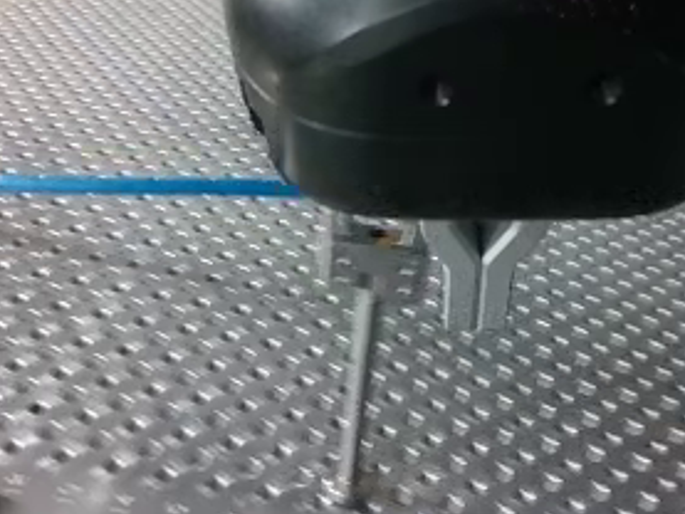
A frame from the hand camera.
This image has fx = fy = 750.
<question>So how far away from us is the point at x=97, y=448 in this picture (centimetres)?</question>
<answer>The depth is 31.0 centimetres.</answer>
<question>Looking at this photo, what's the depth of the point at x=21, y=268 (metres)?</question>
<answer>About 0.392 metres.</answer>
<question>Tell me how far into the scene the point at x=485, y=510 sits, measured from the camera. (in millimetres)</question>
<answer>The point at x=485, y=510 sits about 294 millimetres away.</answer>
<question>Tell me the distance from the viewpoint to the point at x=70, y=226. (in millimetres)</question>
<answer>424 millimetres or so.</answer>
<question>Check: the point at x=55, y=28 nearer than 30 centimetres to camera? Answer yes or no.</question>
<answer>No.</answer>
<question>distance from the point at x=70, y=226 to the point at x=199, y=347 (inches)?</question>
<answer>Looks like 4.6 inches.</answer>
